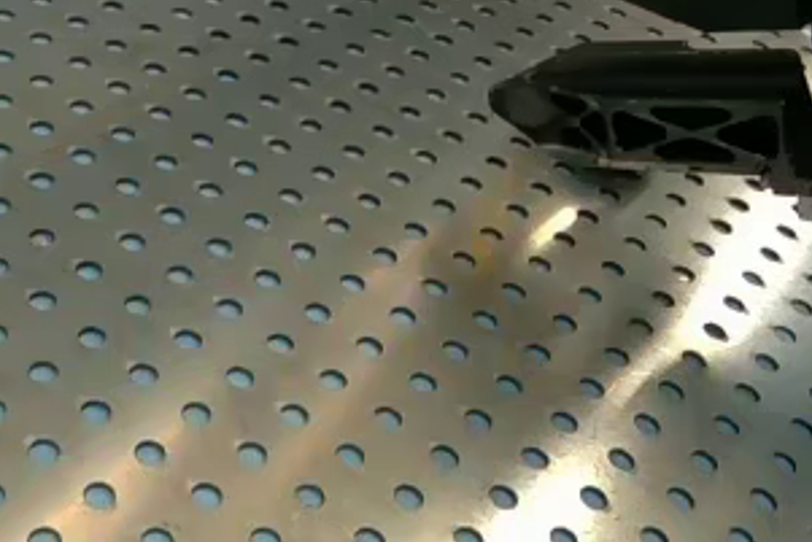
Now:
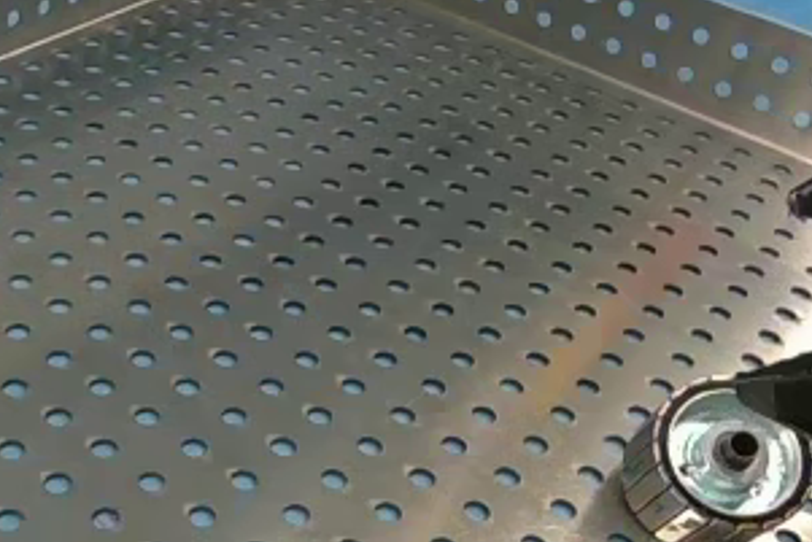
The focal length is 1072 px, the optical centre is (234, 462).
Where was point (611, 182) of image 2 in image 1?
out of view
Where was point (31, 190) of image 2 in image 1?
out of view
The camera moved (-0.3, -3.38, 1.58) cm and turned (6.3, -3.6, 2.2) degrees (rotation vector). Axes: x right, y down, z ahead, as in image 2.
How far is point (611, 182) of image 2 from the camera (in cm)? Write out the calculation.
Match in image 1: out of view, so can't triangulate
Depth ≈ 37.0 cm
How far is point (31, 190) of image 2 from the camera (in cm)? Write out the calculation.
Match in image 1: out of view, so can't triangulate
Depth ≈ 32.2 cm
